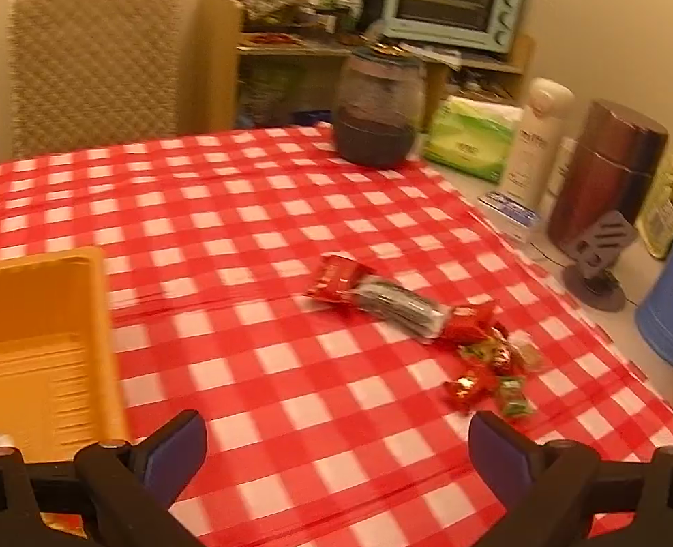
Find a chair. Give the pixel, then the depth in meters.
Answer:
(97, 67), 1.071 meters

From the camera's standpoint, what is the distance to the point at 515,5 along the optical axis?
4.308 ft

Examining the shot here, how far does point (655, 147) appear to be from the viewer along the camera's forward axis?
1.665ft

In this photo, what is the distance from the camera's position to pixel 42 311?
1.197 ft

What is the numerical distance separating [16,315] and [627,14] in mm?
1370

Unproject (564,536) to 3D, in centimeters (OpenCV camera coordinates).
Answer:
(3.7, 4.2, 6.9)

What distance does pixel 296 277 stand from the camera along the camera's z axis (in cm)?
48.7

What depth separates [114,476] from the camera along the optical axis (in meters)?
0.08

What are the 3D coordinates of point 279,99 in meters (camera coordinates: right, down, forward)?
(-0.175, -0.533, 1.487)

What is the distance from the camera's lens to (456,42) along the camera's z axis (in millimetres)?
1340

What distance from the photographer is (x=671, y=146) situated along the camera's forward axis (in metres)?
0.97

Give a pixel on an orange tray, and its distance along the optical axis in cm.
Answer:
(92, 301), 33.5 cm

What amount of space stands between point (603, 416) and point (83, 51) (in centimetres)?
125.1

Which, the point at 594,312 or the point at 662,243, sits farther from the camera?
the point at 662,243

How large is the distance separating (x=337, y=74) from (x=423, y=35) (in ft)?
1.15

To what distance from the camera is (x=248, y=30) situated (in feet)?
3.93

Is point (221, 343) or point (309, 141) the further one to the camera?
point (309, 141)

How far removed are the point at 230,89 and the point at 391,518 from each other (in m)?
1.06

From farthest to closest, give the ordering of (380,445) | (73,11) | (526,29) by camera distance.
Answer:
(526,29) → (73,11) → (380,445)
